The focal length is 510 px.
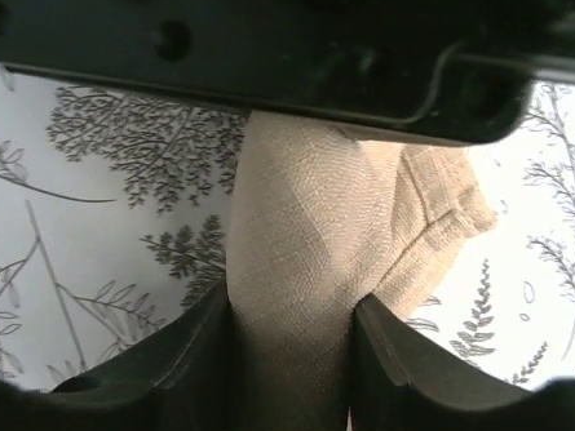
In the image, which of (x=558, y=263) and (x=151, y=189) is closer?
(x=151, y=189)

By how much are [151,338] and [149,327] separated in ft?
0.184

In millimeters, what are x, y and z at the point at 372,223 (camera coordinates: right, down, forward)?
(22, 2, 131)

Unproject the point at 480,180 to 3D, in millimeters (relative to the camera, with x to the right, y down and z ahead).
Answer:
(63, -11, 164)

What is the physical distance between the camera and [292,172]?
0.117m

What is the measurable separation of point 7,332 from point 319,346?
3.52 inches

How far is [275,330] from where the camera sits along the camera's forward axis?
0.122 metres

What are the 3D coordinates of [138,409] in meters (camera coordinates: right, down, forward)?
(-0.017, 0.022, 0.058)

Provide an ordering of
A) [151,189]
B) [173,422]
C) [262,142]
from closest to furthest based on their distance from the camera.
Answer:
[173,422] → [262,142] → [151,189]

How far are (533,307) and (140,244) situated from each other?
136 mm

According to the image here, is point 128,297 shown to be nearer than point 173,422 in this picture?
No

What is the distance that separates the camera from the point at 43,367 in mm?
147

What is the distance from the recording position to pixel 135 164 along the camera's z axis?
0.142 m

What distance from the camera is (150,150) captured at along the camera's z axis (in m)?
0.142

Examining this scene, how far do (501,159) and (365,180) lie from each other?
0.063 m

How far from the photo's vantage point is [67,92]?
13.5 centimetres

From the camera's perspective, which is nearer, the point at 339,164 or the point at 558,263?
the point at 339,164

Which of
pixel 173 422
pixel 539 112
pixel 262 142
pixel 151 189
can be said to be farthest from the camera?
pixel 539 112

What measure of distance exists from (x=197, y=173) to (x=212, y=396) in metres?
0.065

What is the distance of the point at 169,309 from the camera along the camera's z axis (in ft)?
0.496

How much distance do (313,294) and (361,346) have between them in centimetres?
2.0

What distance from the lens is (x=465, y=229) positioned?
0.163 meters

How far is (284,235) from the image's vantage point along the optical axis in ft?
0.391
